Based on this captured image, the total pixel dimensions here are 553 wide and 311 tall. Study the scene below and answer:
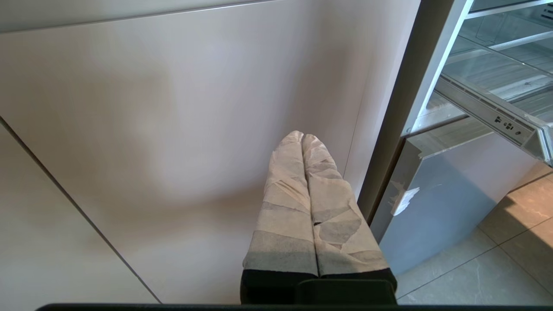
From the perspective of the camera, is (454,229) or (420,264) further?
(420,264)

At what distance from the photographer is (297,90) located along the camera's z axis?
41.3 cm

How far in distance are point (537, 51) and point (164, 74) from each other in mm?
857

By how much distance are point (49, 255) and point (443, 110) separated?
0.75 metres

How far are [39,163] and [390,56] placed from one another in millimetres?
500

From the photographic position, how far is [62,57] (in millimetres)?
271

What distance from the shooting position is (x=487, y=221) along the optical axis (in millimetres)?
1315

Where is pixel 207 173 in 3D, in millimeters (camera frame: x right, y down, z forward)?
(-107, 26, 447)

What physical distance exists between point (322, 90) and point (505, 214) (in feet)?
4.64

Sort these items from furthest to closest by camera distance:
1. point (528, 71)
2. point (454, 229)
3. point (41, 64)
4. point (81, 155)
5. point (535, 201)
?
point (535, 201) → point (454, 229) → point (528, 71) → point (81, 155) → point (41, 64)

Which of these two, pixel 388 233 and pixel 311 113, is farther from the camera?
pixel 388 233

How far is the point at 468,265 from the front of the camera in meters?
1.18

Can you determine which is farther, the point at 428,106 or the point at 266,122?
the point at 428,106

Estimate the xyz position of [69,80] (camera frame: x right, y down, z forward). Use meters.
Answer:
(-0.208, -0.077, 0.286)

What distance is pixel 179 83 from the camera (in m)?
0.33

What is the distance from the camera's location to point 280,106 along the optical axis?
1.380 feet

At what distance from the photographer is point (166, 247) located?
53.1cm

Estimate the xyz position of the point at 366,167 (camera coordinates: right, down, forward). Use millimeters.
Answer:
(206, 23, 639)

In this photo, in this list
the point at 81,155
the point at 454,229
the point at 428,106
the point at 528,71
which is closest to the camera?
the point at 81,155

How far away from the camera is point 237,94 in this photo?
0.38m

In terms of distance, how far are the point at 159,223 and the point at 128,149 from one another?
0.17m

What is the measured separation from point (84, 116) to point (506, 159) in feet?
3.06

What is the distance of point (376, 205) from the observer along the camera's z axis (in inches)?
28.96
